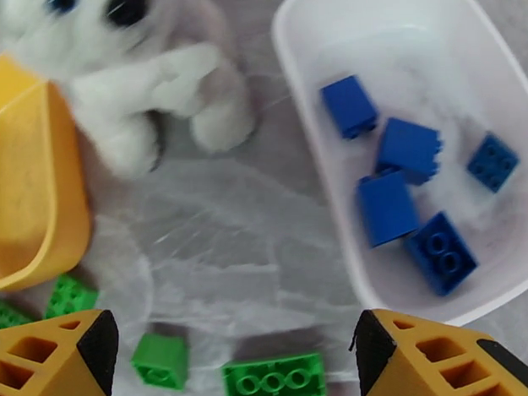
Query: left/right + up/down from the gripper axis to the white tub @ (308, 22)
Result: 5.6cm to the right / 5.7cm up.
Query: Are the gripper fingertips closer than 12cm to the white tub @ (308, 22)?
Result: Nope.
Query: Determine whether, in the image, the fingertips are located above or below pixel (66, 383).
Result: Above.
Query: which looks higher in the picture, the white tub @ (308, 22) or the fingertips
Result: The white tub @ (308, 22).
